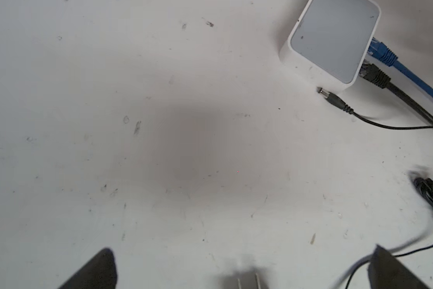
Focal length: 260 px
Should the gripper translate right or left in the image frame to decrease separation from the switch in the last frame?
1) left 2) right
2)
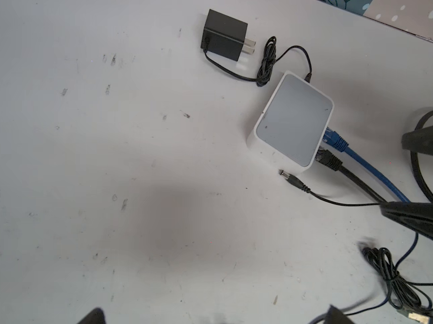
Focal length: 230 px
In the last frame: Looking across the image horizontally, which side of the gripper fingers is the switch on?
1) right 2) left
1)
